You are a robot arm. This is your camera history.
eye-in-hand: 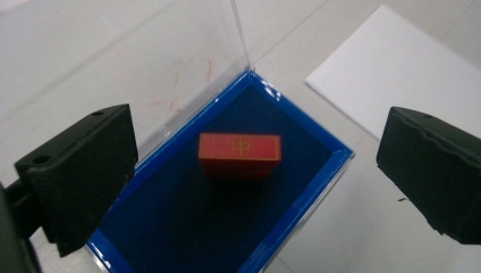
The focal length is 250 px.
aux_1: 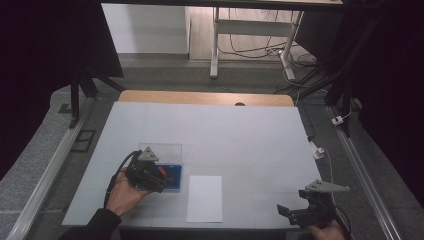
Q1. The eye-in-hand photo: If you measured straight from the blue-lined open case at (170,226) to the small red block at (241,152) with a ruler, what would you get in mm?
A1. 61 mm

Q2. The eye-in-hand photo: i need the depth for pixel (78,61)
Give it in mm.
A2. 175 mm

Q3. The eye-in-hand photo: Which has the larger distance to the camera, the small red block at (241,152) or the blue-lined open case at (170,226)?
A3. the blue-lined open case

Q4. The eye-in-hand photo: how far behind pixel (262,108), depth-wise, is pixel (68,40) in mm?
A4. 29 mm

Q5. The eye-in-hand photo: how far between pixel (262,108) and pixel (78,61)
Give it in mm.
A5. 136 mm

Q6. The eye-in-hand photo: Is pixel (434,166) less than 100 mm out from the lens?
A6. yes

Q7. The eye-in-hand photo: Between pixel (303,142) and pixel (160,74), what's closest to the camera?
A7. pixel (303,142)

